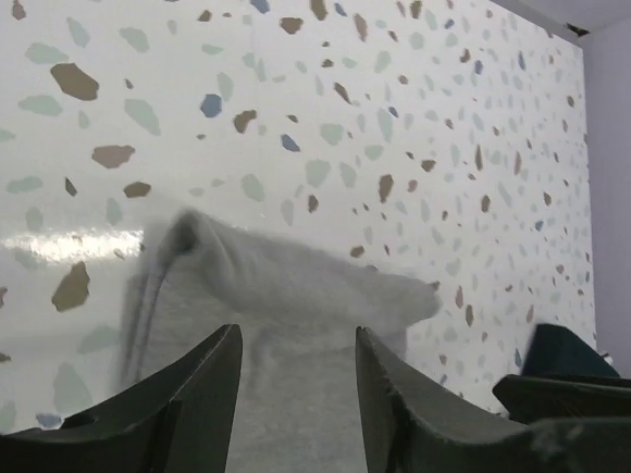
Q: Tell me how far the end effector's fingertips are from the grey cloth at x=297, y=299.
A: 13.8 cm
